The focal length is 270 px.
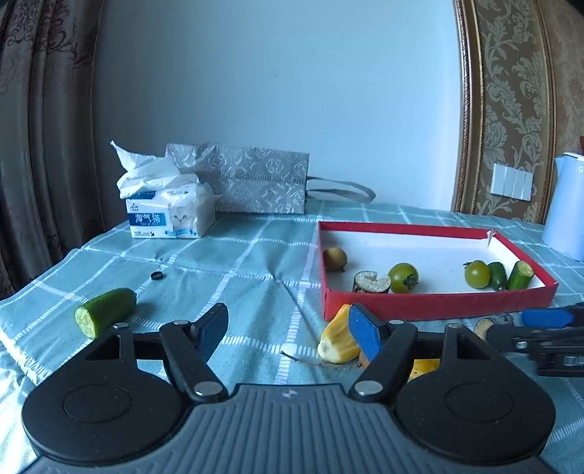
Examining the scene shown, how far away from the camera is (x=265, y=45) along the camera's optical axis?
651 millimetres

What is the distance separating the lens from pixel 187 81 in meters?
0.716

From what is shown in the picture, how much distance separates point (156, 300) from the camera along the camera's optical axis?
260mm

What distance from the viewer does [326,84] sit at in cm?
67.5

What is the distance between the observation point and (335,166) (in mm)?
762

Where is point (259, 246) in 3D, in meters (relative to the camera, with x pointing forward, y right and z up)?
(0.384, -0.041, -0.005)

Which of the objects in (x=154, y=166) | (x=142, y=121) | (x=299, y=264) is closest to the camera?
(x=299, y=264)

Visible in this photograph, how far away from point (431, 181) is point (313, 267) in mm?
598

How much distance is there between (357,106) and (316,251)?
52.7 cm

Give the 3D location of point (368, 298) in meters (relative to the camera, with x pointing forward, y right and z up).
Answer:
(0.223, 0.067, -0.047)

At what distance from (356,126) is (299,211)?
1.267 ft

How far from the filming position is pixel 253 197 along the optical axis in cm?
50.0

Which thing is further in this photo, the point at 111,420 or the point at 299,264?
the point at 299,264

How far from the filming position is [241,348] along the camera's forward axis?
206 millimetres

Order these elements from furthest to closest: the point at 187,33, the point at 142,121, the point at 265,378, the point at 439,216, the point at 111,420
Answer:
the point at 142,121 → the point at 187,33 → the point at 439,216 → the point at 265,378 → the point at 111,420

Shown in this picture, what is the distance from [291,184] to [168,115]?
0.563 m

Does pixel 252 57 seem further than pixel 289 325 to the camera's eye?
Yes

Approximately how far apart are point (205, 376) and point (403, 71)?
0.841m

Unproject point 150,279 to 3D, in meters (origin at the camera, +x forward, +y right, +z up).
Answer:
(0.294, -0.164, -0.043)

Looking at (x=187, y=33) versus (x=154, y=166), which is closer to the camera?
(x=154, y=166)

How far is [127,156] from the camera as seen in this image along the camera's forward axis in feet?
1.201

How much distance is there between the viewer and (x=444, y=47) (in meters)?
0.555

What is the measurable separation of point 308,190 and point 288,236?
22.4 centimetres
